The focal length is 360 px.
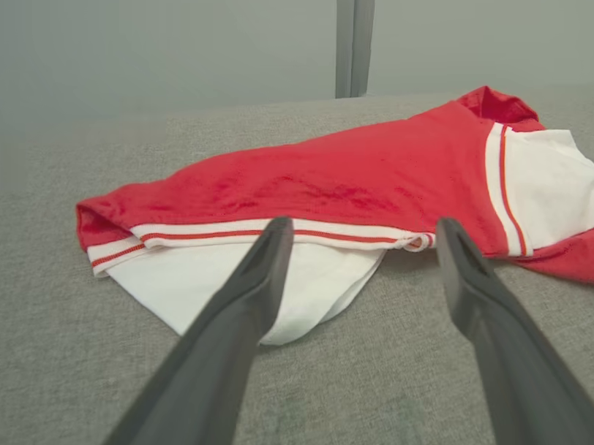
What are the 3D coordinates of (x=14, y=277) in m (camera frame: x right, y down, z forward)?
(-0.146, 0.028, 0.207)

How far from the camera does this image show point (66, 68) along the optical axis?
1.814 feet

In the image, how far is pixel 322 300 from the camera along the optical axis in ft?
0.58

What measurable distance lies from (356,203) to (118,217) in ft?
0.43

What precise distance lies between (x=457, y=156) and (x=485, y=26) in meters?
0.55

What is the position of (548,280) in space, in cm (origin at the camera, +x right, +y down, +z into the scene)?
(14.2, 3.3, 18.5)

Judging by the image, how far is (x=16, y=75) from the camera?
546 millimetres

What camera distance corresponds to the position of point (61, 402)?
0.16 metres

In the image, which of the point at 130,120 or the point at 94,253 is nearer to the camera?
the point at 94,253

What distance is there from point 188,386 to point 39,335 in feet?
0.50

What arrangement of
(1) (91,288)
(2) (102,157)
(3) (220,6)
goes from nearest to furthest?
(1) (91,288), (2) (102,157), (3) (220,6)

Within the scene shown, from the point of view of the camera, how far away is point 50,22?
511 mm

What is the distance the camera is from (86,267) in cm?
20.9

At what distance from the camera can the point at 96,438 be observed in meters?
0.15

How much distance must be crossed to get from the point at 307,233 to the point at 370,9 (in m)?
0.53

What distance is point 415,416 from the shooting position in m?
0.14

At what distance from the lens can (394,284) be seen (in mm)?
189

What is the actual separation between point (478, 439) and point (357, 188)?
0.14m

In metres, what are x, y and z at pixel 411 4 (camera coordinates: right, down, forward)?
(0.190, -0.368, 0.562)

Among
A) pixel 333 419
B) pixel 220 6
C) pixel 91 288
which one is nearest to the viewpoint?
pixel 333 419

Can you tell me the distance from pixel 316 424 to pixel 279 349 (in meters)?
0.04

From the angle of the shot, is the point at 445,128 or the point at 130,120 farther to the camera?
the point at 130,120

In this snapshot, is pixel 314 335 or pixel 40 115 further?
pixel 40 115
